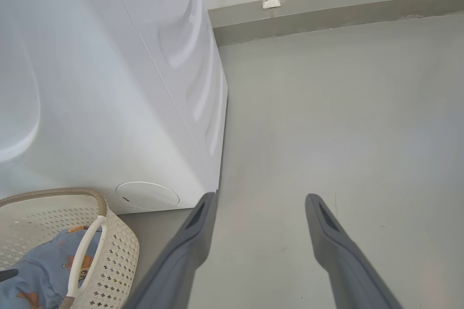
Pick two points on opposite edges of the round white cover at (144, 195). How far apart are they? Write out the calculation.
Actual size ≈ 10.3 cm
Edges: (117, 186), (176, 206)
Size in pixels = √((176 − 117)² + (206 − 186)²) = 62 px
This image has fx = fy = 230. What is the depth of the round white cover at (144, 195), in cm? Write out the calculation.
Depth = focal length × actual size / size in pixels = 230 × 10.3 / 62 = 38.2 cm
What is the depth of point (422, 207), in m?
0.38
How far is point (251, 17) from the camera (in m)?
0.85
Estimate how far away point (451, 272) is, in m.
0.31
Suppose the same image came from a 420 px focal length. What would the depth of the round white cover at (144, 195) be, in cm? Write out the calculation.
Depth = focal length × actual size / size in pixels = 420 × 10.3 / 62 = 69.8 cm
